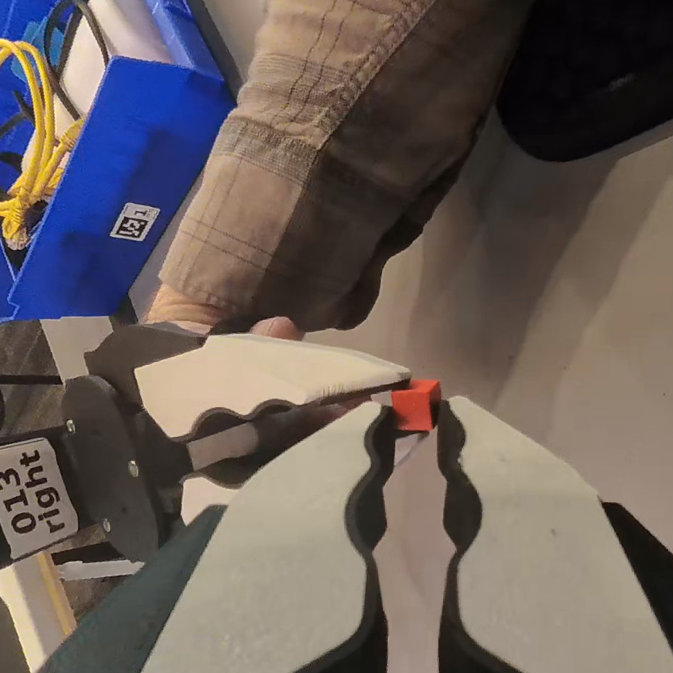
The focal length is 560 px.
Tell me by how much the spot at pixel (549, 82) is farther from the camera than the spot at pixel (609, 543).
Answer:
Roughly 8.9 inches farther from the camera.
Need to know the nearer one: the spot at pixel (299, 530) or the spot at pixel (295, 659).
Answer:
The closer one is the spot at pixel (295, 659).
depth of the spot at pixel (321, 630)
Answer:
2.6 inches or so.
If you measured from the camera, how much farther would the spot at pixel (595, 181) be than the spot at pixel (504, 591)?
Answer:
8.8 inches farther.
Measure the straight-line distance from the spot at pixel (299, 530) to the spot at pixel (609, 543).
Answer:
Straight line: 1.9 inches.
